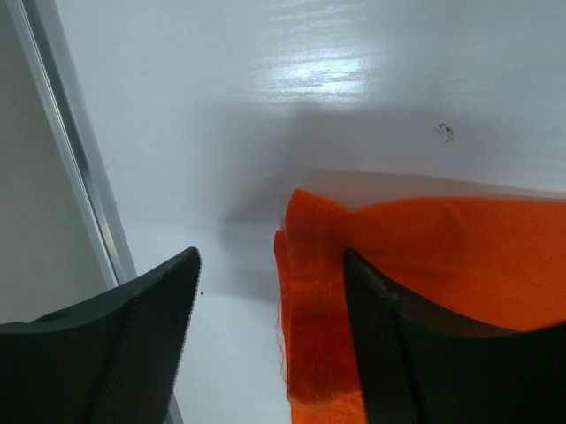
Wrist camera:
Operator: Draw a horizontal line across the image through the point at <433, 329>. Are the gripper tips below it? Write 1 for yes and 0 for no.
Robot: 0
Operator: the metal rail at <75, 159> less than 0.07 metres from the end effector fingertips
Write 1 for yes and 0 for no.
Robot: 0
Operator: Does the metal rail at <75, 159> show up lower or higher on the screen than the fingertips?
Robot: higher
